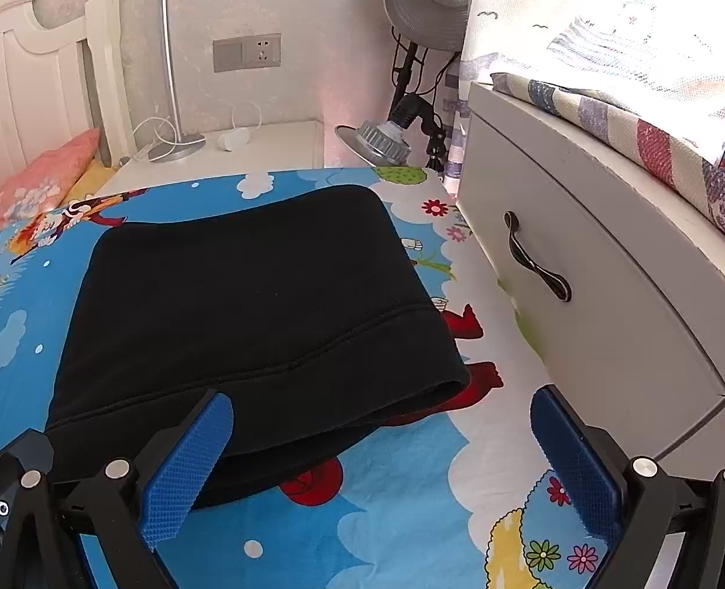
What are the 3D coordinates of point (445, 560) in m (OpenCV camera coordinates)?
(0.047, 0.160, 0.169)

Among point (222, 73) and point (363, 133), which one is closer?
point (363, 133)

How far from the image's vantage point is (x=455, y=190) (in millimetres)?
553

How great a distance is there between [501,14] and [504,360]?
39.5 centimetres

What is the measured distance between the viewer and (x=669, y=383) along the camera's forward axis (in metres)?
0.15

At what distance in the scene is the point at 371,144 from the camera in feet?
1.97

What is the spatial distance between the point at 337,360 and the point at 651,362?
19.1 cm

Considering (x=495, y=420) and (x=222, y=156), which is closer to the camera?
(x=495, y=420)

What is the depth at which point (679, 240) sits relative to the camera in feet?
0.44

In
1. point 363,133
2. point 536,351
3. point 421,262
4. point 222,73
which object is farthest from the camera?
point 222,73

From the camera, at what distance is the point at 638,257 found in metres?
0.17

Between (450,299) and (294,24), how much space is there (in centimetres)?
75.0

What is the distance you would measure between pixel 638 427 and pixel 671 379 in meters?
0.05

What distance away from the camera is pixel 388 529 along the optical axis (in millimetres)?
186

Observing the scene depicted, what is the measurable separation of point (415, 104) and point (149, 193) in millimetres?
478

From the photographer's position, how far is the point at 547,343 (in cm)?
27.7

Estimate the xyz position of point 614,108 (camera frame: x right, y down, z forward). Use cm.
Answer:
(19.3, -14.6, 20.2)

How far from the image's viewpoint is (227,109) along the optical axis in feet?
2.55

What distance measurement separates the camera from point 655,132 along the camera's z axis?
0.549 feet

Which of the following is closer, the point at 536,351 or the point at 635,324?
the point at 635,324

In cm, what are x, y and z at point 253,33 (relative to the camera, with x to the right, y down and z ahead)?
(-26.5, -60.8, 65.6)

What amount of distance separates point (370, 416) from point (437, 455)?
7.1cm

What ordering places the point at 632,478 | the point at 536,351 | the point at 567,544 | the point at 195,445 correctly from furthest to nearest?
the point at 536,351
the point at 567,544
the point at 195,445
the point at 632,478
